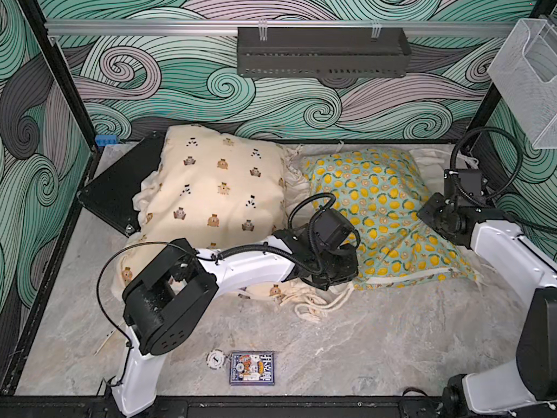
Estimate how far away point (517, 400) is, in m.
0.53
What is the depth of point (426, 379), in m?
0.80
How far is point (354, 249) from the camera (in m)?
0.80
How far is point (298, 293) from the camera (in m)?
0.90
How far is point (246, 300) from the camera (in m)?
0.90
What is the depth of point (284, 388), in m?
0.79
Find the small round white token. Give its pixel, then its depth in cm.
(215, 359), 82.5 cm
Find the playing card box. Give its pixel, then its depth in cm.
(245, 367), 80.0 cm
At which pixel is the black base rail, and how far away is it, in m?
(169, 412), 0.752 m
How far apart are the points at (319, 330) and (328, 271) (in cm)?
19.2
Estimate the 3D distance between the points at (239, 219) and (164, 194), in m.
0.19
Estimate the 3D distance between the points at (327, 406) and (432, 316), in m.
0.31
